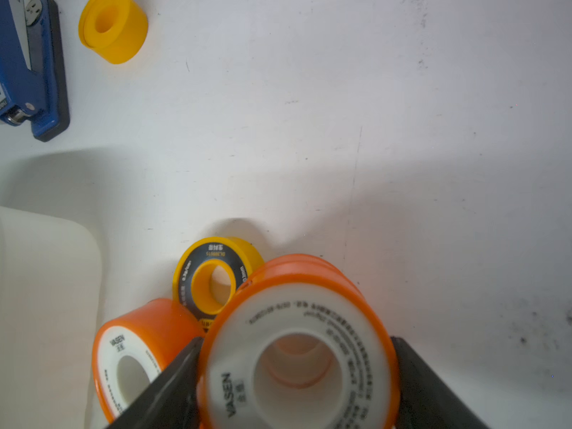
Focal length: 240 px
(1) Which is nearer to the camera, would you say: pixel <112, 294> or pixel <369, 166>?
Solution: Pixel <369, 166>
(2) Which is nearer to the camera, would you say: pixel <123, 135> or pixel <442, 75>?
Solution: Pixel <442, 75>
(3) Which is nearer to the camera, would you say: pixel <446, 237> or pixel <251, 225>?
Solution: Pixel <446, 237>
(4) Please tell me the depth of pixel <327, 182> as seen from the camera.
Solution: Approximately 14.9 centimetres
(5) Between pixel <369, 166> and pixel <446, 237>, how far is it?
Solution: Approximately 5.5 centimetres
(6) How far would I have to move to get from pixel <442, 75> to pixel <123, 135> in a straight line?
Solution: Approximately 23.8 centimetres
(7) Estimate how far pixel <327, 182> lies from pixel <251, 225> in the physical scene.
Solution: Approximately 5.6 centimetres
